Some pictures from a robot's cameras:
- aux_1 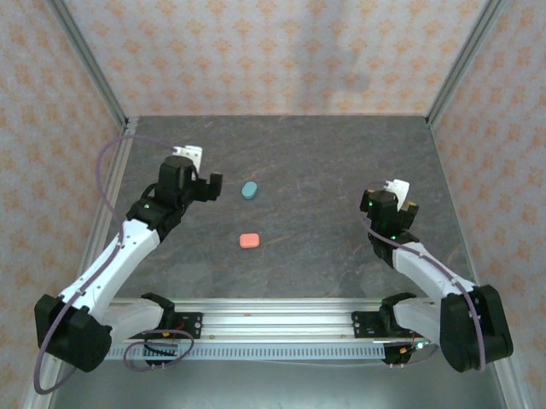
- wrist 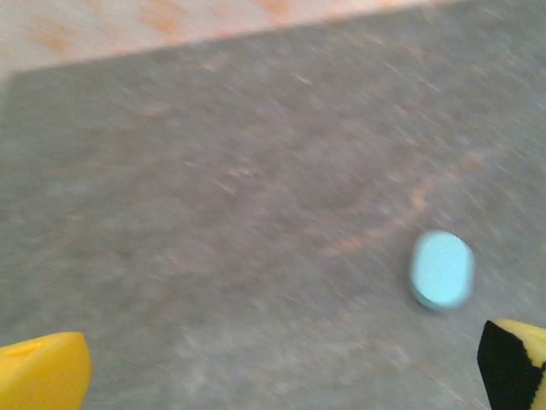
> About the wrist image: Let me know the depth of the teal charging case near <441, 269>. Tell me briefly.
Estimated at 29.6 cm.
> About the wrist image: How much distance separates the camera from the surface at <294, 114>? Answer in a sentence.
I'd estimate 42.1 cm.
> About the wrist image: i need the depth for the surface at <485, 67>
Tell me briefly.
Maybe 42.5 cm.
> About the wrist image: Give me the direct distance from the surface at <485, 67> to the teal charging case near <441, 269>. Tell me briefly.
Roughly 26.3 cm in a straight line.
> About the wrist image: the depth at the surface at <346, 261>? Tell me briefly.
Estimated at 33.2 cm.
